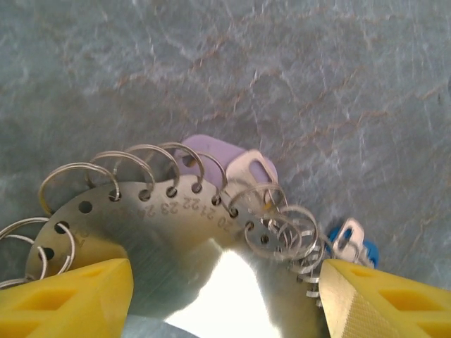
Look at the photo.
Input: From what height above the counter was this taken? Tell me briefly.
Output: It's 10.4 cm up.
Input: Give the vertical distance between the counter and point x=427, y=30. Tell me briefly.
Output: Its height is 0.0 cm.
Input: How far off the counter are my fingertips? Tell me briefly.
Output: The drop is 2.4 cm.
